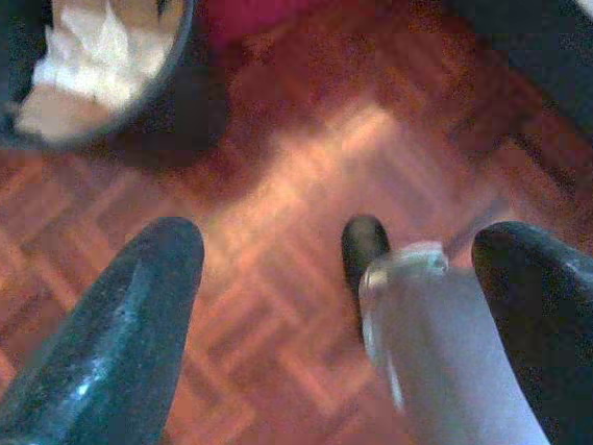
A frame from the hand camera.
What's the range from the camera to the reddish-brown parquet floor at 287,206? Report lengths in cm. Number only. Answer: 63.5
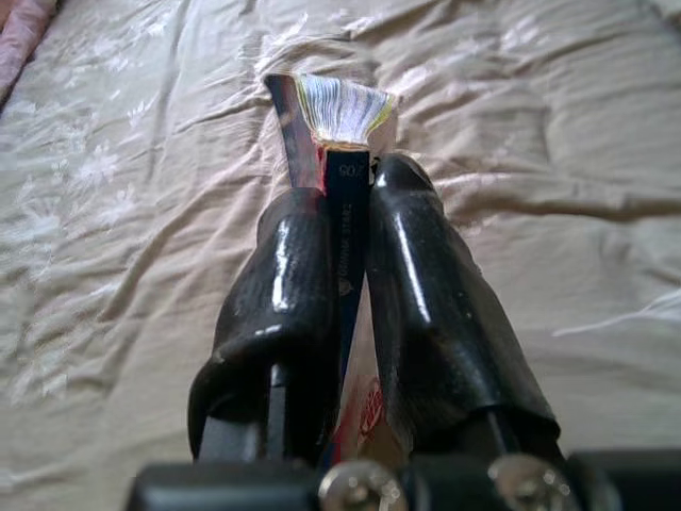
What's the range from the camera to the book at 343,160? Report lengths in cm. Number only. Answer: 8.6
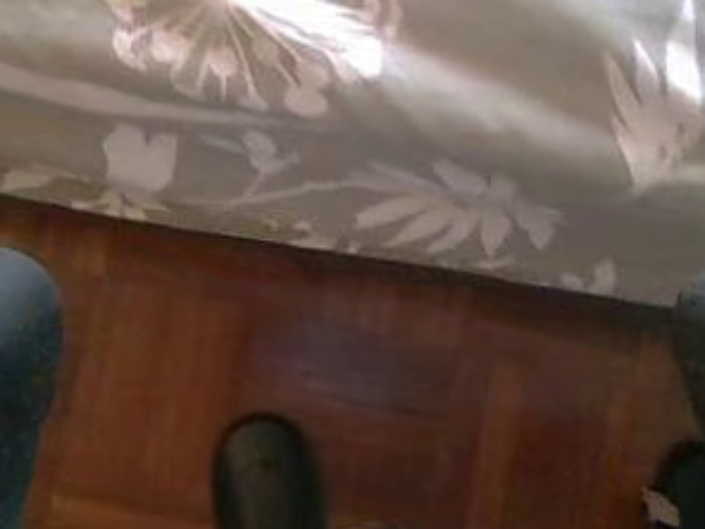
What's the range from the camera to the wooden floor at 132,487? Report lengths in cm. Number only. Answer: 65.9
